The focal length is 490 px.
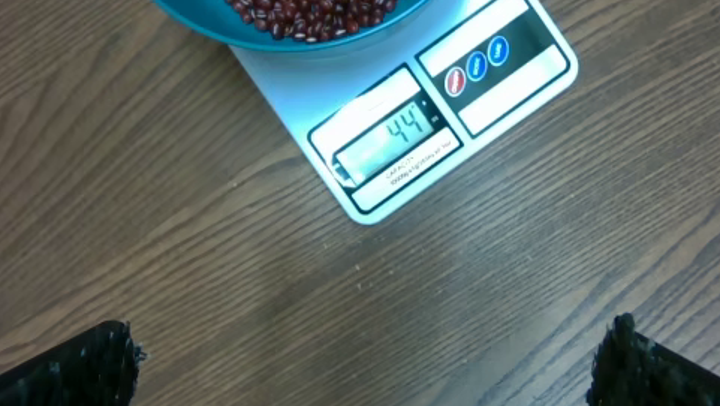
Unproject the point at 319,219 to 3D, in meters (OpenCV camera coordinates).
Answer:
(-0.023, 0.009, 0.286)

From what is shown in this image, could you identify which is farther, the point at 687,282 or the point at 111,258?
the point at 111,258

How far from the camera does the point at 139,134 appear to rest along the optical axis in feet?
0.97

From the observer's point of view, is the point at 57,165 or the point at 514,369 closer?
the point at 514,369

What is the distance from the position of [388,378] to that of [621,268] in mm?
146

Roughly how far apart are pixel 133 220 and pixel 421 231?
6.79 inches

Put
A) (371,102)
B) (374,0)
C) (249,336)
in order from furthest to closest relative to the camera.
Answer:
(249,336) → (371,102) → (374,0)

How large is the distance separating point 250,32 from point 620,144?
212 mm

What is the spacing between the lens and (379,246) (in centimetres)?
28.3

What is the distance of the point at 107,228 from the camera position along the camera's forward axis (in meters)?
0.30

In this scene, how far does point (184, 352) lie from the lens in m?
0.29

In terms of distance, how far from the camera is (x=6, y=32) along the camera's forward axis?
0.31 meters

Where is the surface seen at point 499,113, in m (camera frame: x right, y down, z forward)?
(0.076, -0.049, 0.261)

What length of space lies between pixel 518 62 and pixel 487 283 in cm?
12.5

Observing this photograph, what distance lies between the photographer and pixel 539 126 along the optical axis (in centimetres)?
27.4

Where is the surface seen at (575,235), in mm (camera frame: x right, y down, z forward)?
(122, 19, 273)

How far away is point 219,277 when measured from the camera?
292 millimetres

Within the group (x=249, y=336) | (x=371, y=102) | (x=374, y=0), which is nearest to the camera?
(x=374, y=0)

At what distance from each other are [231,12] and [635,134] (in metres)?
0.23

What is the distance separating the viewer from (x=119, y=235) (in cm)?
29.8

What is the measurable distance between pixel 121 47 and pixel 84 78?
31 mm

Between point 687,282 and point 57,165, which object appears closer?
point 687,282

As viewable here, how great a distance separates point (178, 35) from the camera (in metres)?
0.29
